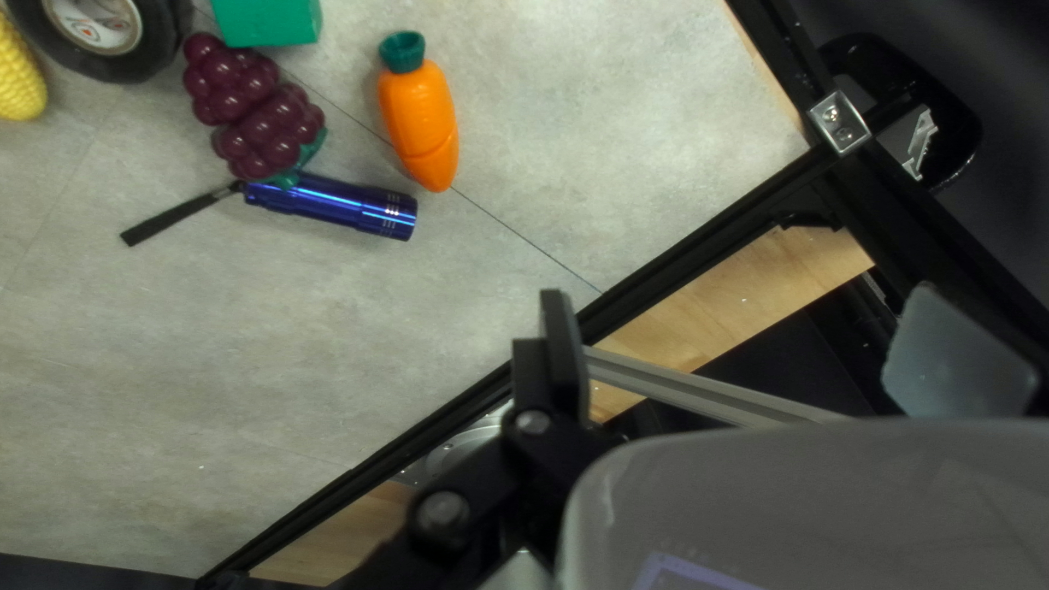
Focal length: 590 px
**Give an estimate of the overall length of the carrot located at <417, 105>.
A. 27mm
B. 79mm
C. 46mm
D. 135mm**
B.

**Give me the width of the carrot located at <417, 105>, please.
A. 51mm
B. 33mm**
B.

